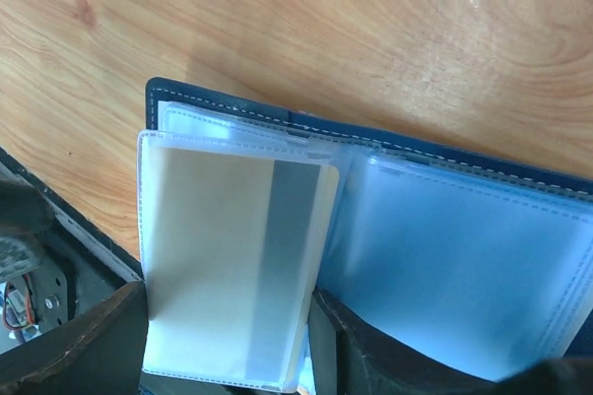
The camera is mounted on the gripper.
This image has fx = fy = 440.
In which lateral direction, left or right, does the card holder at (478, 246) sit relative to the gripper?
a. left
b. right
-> b
